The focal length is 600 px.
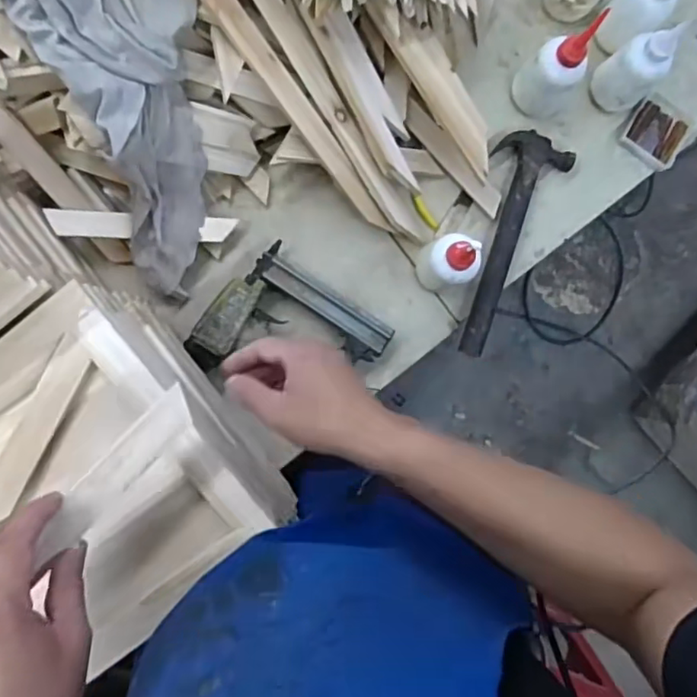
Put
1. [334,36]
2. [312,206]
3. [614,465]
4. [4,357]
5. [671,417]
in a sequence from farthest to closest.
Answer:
[614,465] → [671,417] → [312,206] → [334,36] → [4,357]

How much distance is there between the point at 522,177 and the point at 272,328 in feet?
1.123

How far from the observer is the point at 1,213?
1.884ft

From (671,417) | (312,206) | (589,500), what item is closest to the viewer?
(589,500)

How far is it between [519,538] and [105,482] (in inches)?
11.27

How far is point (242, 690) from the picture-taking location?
33.0 centimetres

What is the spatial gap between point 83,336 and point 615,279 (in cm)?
125.6

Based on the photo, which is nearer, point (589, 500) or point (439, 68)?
point (589, 500)

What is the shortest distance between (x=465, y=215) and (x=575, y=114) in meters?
0.195

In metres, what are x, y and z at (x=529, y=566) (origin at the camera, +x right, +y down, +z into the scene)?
(0.129, 0.153, 0.421)

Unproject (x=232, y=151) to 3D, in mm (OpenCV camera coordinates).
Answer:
(-126, -217, 655)

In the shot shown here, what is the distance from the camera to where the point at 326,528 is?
50.4cm

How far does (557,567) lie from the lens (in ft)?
1.324

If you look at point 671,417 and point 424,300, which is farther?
point 671,417

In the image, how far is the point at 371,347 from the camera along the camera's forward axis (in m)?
0.670

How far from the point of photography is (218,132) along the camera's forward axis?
0.635 m

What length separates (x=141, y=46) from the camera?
1.826ft

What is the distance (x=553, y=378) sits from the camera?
55.09 inches

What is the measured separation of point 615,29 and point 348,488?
0.610 meters

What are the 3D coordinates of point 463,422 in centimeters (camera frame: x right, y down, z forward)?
(27.0, 17.0, 138.3)

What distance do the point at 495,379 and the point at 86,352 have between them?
3.461 feet

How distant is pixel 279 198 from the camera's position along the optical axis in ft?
2.289

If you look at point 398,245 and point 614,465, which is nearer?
point 398,245
